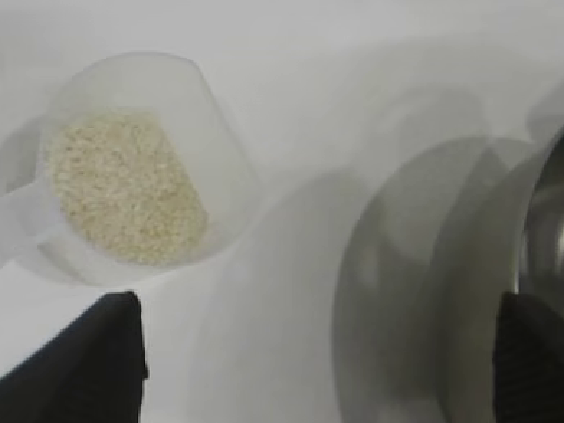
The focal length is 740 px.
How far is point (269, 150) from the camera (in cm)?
33.8
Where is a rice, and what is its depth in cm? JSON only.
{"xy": [127, 193], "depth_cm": 26.1}
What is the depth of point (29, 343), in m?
0.271
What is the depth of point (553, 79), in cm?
43.6
